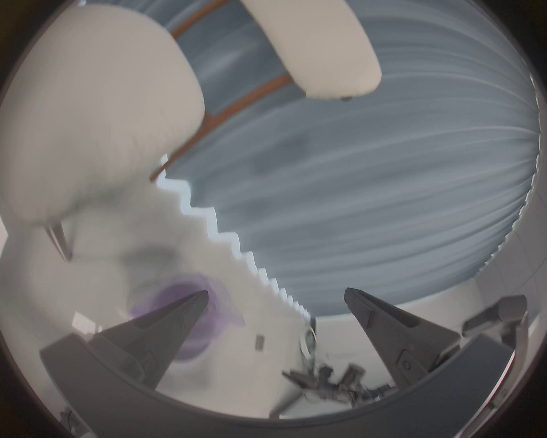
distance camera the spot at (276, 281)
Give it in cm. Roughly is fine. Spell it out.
one hundred sixteen centimetres

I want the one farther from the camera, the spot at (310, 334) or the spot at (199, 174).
the spot at (310, 334)

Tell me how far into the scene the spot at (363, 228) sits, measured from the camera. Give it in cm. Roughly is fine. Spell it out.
sixty-five centimetres

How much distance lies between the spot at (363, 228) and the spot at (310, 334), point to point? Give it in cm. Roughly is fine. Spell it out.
one hundred sixty-five centimetres

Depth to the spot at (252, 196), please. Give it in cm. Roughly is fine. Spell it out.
sixty-four centimetres

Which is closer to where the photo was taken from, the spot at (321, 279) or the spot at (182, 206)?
the spot at (182, 206)

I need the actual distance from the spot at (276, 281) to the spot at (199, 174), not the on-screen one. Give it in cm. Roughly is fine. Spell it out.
ninety-seven centimetres

